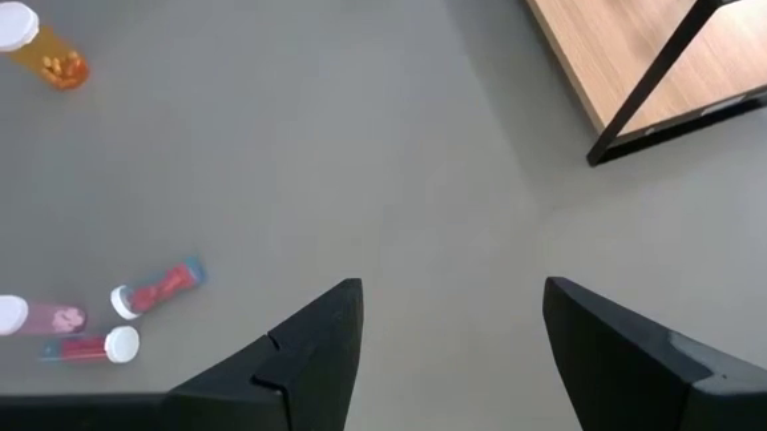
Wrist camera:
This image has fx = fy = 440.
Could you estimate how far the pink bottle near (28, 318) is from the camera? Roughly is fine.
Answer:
299 mm.
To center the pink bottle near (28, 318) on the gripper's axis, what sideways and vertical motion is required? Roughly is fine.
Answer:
Left: 285 mm, down: 108 mm.
